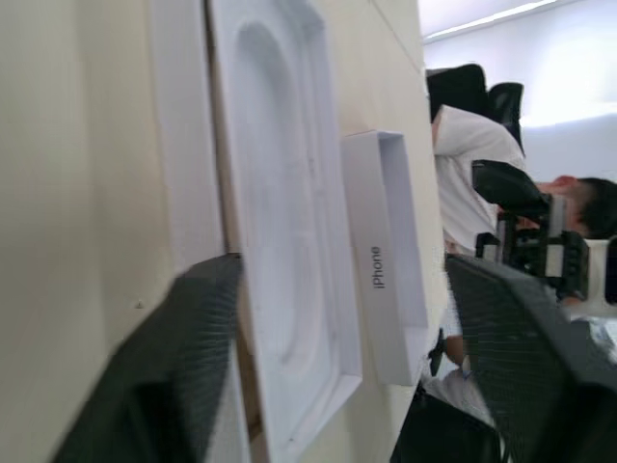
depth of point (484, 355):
0.081m.
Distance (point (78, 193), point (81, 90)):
0.028m.
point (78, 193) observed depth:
0.097m.
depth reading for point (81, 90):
0.100m.
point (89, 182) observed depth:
0.100m.
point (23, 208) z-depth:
0.086m.
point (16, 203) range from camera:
0.085m.
